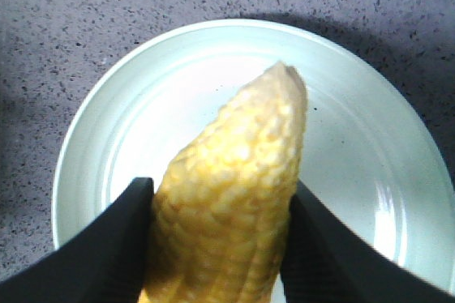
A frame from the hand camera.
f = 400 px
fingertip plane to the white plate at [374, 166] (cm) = 5.8
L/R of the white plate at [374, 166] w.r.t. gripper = right
